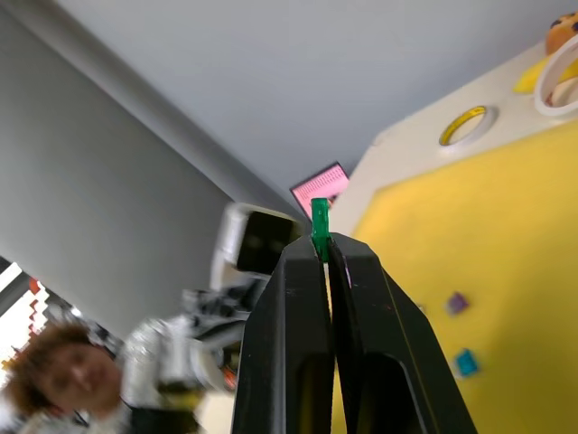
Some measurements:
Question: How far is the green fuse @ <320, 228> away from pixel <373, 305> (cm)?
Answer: 3.2 cm

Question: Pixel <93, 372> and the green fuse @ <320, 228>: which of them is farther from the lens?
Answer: pixel <93, 372>

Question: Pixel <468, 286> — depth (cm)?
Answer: 30.9 cm

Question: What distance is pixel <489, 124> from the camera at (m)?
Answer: 0.510 m

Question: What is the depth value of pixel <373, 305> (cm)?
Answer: 6.5 cm

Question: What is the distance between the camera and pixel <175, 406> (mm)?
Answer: 274 mm

